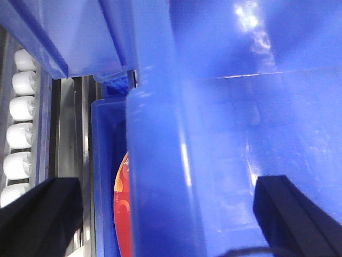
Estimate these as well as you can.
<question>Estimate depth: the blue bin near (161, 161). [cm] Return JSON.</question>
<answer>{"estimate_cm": 9.0}</answer>
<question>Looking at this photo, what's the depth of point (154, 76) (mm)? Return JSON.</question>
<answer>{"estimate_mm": 104}</answer>
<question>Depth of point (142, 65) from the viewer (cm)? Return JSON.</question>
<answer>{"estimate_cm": 10.7}</answer>
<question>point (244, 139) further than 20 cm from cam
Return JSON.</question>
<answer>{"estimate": true}</answer>
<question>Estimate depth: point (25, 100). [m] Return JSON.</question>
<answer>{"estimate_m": 0.332}</answer>
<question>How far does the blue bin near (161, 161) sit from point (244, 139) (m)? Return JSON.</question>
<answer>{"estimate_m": 0.207}</answer>
